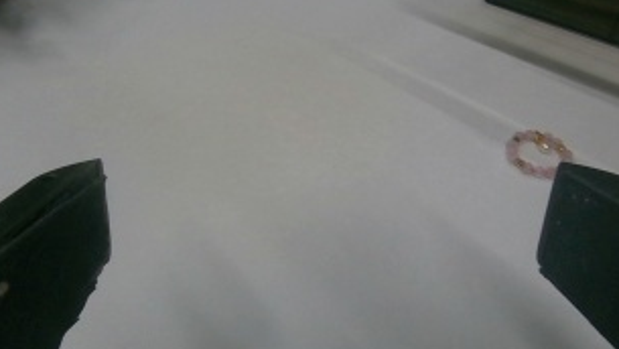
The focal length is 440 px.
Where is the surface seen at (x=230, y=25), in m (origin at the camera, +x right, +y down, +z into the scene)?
(-0.055, -0.104, 0.300)

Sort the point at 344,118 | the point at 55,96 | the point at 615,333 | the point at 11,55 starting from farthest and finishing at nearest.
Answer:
the point at 11,55 → the point at 55,96 → the point at 344,118 → the point at 615,333

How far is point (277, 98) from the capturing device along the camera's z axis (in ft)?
0.79

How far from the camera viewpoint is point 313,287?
6.32 inches

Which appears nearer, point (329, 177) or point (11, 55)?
point (329, 177)

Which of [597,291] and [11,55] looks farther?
[11,55]

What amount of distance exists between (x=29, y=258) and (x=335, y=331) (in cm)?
10.8

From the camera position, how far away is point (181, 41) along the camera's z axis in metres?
0.29

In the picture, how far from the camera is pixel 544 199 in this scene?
0.18m

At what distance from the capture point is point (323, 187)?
193 millimetres

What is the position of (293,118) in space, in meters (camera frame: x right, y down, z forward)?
(-0.009, -0.029, 0.227)

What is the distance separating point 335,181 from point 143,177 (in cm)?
9.0

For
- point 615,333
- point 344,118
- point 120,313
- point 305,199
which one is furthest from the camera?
point 344,118

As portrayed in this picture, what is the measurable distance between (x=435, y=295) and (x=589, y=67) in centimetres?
16.9

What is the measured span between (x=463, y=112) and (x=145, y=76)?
184mm

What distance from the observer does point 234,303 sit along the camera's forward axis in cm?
15.7

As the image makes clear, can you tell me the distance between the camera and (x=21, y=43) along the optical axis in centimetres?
30.2

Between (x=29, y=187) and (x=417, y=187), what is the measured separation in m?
0.15

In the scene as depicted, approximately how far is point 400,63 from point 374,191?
9.9 centimetres

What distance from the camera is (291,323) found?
15.1 cm

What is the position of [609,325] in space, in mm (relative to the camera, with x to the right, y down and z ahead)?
(51, 26, 80)

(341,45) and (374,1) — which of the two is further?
(374,1)

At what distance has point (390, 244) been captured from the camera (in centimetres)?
17.2
